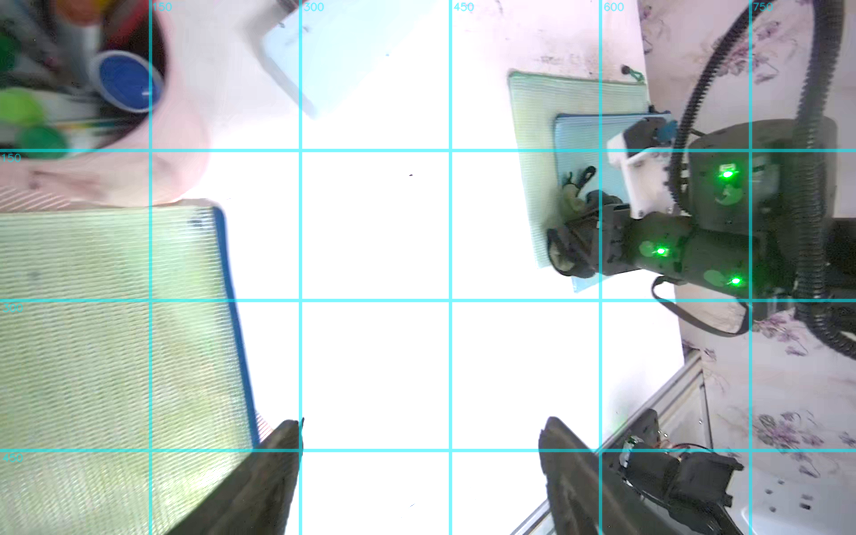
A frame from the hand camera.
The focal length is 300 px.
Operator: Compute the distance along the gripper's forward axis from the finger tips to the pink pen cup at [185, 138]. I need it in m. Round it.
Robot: 0.12 metres.
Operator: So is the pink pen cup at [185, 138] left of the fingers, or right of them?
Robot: Left.
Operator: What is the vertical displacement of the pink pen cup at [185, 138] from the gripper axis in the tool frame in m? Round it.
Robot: Up 0.07 metres.
